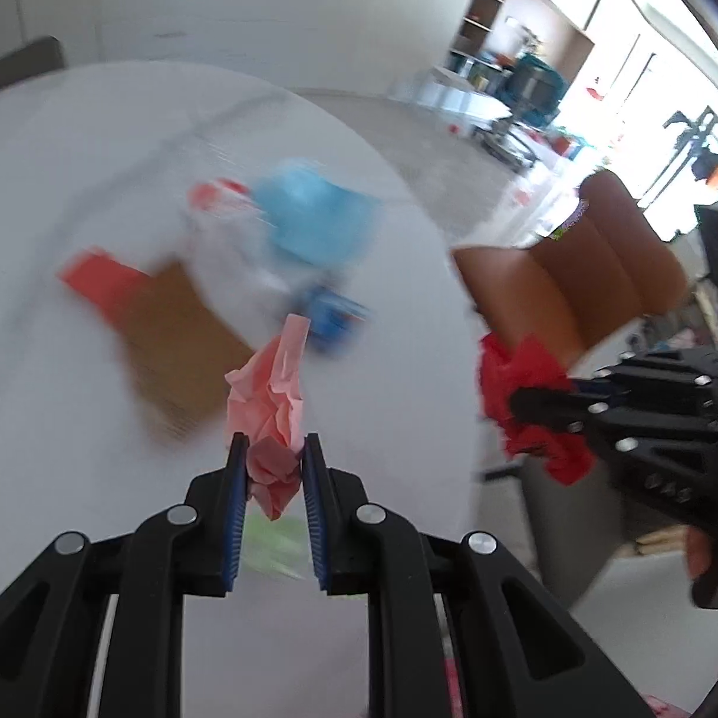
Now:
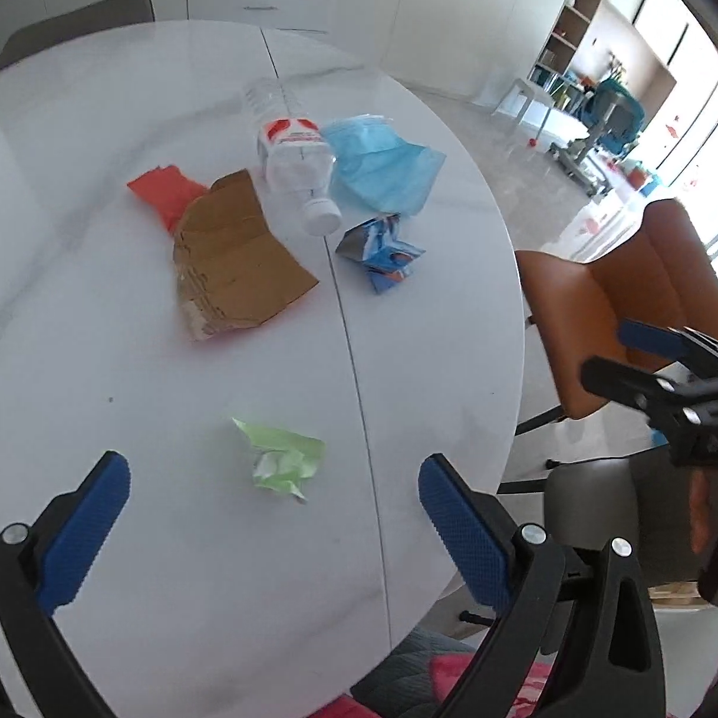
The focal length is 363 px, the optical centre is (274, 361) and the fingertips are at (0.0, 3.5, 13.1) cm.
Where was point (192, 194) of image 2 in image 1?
[129, 282]
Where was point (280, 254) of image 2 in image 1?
[226, 336]
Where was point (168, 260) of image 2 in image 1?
[118, 357]
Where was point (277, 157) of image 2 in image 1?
[209, 230]
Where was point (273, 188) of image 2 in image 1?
[209, 263]
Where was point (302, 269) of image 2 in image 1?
[249, 348]
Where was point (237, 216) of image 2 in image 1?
[177, 303]
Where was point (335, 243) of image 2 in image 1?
[278, 312]
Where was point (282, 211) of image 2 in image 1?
[221, 288]
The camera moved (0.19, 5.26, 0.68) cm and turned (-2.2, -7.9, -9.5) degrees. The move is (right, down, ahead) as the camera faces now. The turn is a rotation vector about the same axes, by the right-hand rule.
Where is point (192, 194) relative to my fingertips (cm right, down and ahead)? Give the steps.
In image 1: (129, 282)
Lens distortion: too large to triangulate
Depth by eye ≈ 29.0 cm
Right of the camera ≈ -7.2 cm
Down from the camera ≈ -14.7 cm
From the fingertips = (right, down, depth) - fingertips = (-7.2, -14.7, 29.0) - (0.0, 3.5, 13.1) = (-7.2, -18.2, 15.9) cm
Between the fingers? no
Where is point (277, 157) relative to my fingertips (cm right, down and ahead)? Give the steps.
In image 1: (209, 230)
Lens distortion: too large to triangulate
Depth by eye ≈ 27.3 cm
Right of the camera ≈ 0.3 cm
Down from the camera ≈ -17.4 cm
From the fingertips = (right, down, depth) - fingertips = (0.3, -17.4, 27.3) - (0.0, 3.5, 13.1) = (0.3, -20.9, 14.2) cm
Between the fingers? no
